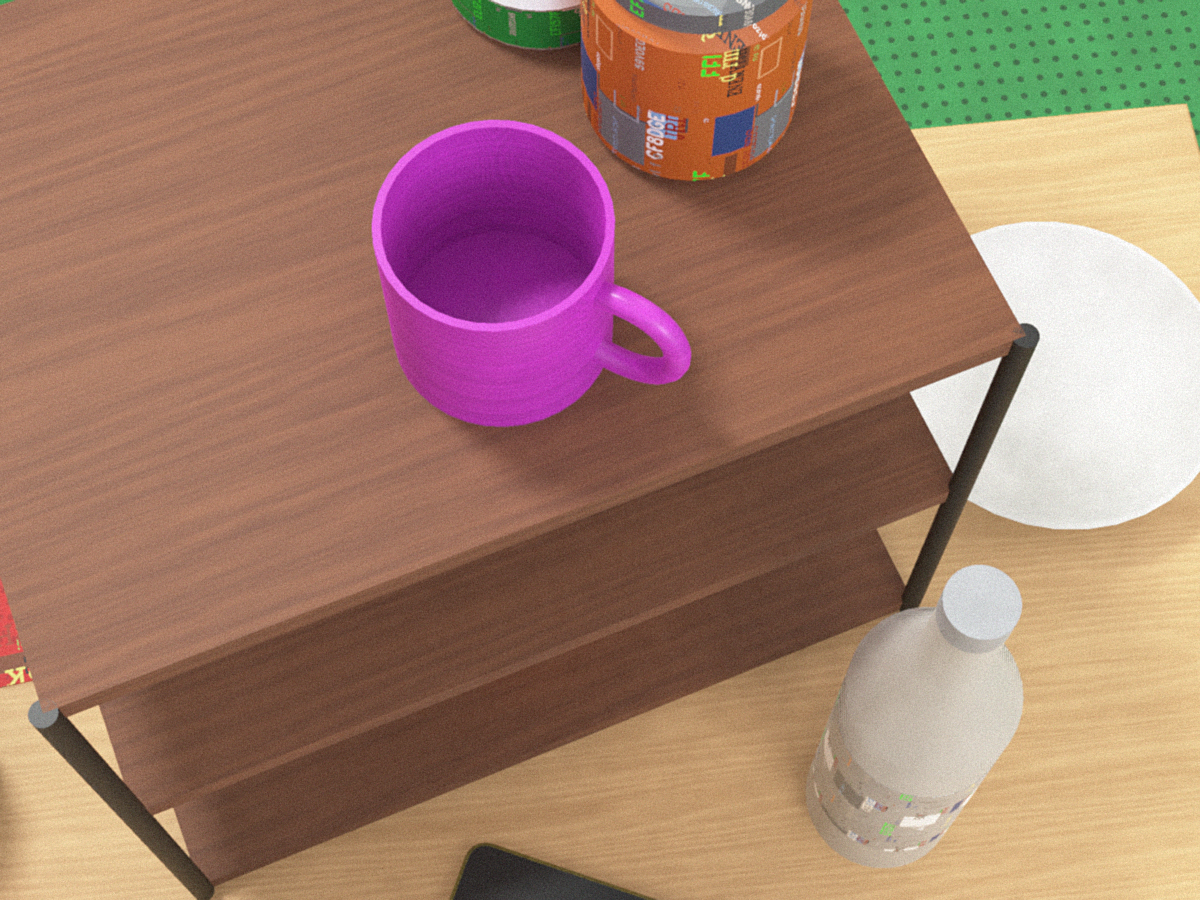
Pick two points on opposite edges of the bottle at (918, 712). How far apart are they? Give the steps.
Actual span ≈ 7.3 cm
Edge pixels: (842, 682), (1005, 746)
Span in pixels = √((1005 − 842)² + (746 − 682)²) = 175 px
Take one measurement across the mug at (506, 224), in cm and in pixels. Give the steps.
Actual span ≈ 11.3 cm
Edge pixels: (476, 121), (560, 410)
Span in pixels = √((560 − 476)² + (410 − 121)²) = 301 px
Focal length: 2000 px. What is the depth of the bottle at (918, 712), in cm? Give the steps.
Depth = focal length × actual span ÷ span in pixels = 2000 × 7.3 ÷ 175 = 83.4 cm
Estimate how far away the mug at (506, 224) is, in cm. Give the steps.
Depth = focal length × actual span ÷ span in pixels = 2000 × 11.3 ÷ 301 = 75.1 cm
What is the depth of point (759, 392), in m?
0.768
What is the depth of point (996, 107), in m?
2.187
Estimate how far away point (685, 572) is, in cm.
90.2
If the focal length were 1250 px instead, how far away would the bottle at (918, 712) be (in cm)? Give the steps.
Depth = focal length × actual span ÷ span in pixels = 1250 × 7.3 ÷ 175 = 52.1 cm
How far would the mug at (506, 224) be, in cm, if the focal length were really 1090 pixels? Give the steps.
Depth = focal length × actual span ÷ span in pixels = 1090 × 11.3 ÷ 301 = 40.9 cm
